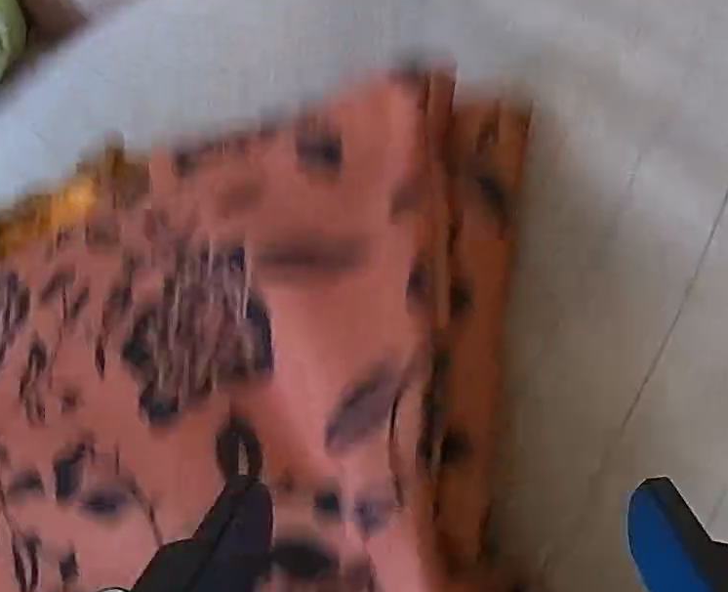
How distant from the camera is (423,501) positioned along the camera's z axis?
0.15 m

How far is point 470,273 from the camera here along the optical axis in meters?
0.19

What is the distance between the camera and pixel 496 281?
7.71 inches

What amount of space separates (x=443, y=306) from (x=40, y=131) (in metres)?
0.42

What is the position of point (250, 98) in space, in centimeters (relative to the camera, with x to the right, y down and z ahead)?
(-7.2, -12.1, 35.2)

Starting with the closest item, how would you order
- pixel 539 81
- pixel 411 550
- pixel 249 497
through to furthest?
1. pixel 249 497
2. pixel 411 550
3. pixel 539 81

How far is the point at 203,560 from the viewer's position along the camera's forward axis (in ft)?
0.27

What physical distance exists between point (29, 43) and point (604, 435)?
29.99 inches

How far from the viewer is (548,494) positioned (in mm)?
166

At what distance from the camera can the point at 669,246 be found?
189 mm

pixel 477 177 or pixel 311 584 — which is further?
pixel 477 177

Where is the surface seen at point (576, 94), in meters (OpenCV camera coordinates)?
(0.092, -0.091, 0.244)

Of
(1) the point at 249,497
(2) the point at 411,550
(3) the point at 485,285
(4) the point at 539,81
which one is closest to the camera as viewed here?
(1) the point at 249,497

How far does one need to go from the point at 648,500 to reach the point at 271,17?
0.40m

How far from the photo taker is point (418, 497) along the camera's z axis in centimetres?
14.9

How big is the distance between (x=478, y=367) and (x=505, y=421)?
2.2 cm

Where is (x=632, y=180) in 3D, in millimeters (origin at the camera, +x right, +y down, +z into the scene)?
(101, -45, 209)

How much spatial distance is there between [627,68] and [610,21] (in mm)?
41

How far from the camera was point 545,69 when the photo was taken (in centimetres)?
26.1

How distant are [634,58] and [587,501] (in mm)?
199

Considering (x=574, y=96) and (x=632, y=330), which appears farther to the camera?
(x=574, y=96)

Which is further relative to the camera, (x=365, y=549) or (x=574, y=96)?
(x=574, y=96)

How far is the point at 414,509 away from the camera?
14.7 cm
